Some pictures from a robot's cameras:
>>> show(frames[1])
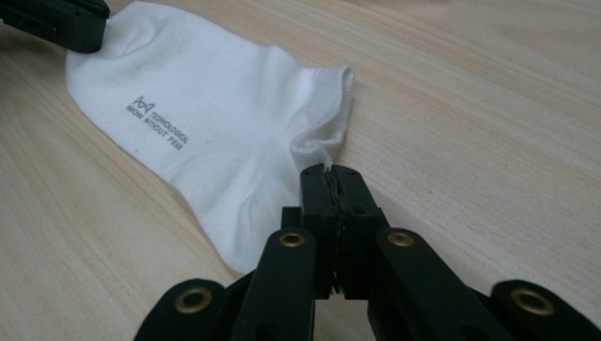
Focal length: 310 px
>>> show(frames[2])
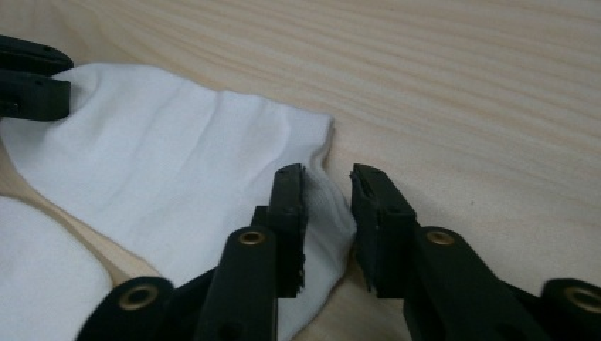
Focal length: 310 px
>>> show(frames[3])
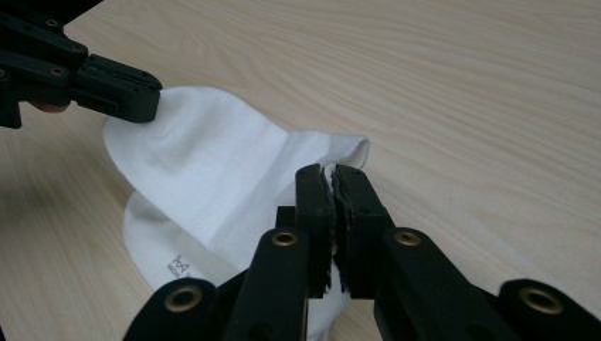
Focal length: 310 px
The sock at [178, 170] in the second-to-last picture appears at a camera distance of 123 millimeters.
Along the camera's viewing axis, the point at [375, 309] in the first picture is 73 millimeters out.
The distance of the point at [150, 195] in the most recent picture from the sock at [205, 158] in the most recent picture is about 40 millimeters.
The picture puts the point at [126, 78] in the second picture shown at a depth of 160 millimeters.
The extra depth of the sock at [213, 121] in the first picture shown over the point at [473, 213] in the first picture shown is 33 millimeters.
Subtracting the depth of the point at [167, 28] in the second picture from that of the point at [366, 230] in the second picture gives -99 millimeters.
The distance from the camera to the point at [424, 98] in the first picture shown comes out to 136 millimeters.
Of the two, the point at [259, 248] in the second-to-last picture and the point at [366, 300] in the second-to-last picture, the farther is the point at [366, 300] in the second-to-last picture.
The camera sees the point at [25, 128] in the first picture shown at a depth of 160 millimeters.
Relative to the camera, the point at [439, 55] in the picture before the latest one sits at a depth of 138 millimeters.
